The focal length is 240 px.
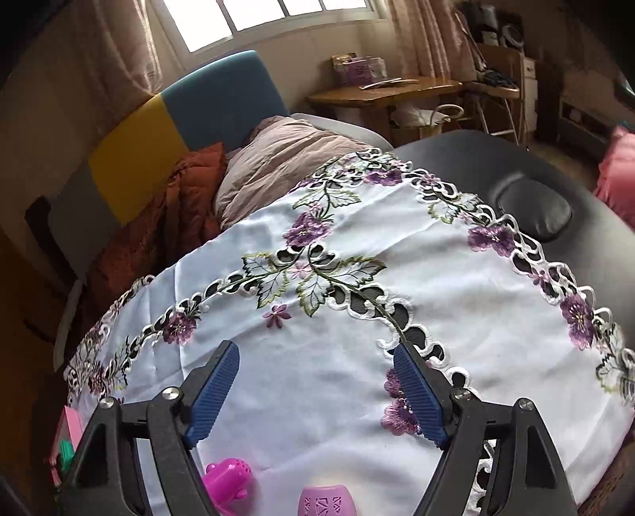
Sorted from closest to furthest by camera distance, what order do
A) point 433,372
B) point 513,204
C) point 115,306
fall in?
1. point 433,372
2. point 513,204
3. point 115,306

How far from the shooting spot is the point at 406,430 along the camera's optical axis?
14.3cm

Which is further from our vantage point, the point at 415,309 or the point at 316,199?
the point at 316,199

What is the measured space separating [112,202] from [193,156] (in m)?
0.410

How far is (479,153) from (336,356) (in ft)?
1.375

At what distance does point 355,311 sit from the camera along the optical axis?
0.730ft

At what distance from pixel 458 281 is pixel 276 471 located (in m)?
0.232

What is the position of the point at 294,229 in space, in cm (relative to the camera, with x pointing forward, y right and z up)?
(32.2, -2.9, 6.4)

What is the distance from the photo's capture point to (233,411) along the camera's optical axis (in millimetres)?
192

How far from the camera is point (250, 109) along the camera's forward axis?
0.674 m

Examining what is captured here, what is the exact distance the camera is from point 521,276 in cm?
17.9

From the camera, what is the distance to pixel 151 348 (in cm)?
26.7

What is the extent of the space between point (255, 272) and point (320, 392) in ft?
0.548

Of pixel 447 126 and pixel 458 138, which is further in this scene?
pixel 447 126

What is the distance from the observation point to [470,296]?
0.622ft

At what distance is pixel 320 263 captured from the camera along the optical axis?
0.889 feet

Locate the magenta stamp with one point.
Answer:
[226,482]

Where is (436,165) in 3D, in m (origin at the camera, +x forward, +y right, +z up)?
(0.324, 0.192, 0.178)
